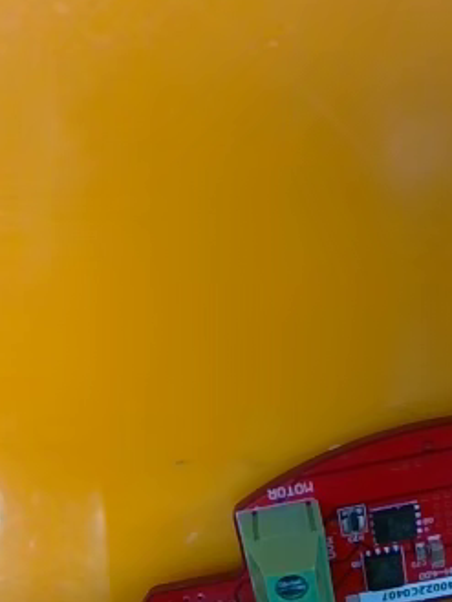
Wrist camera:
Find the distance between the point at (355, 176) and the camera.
Its depth is about 0.080 metres.
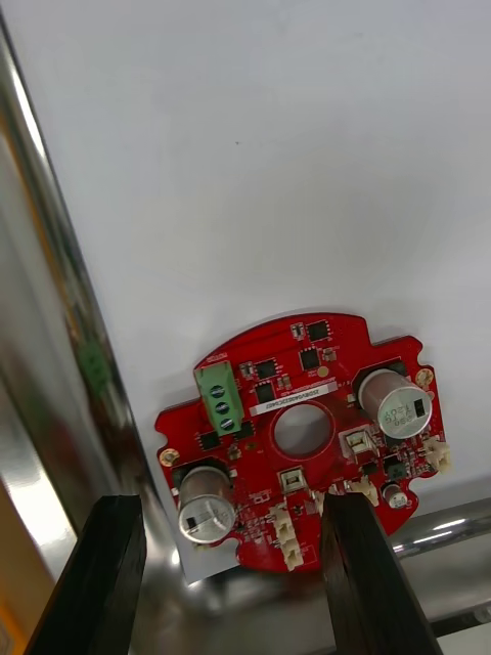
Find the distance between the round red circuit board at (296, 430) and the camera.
Its depth is about 0.129 metres.
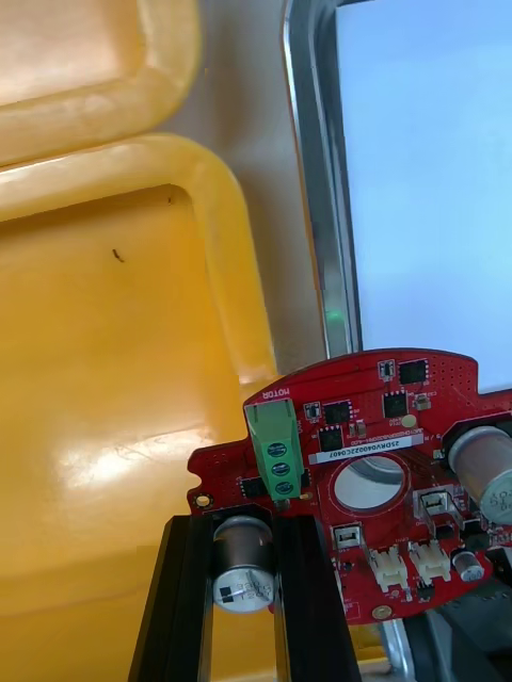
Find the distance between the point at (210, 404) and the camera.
Its depth is about 0.243 metres.
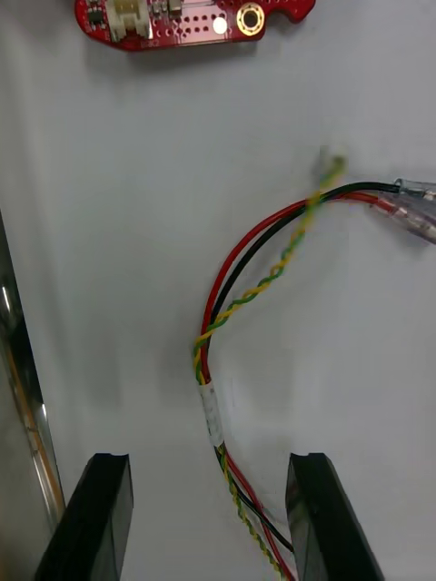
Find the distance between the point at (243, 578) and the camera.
Its depth is about 0.144 metres.
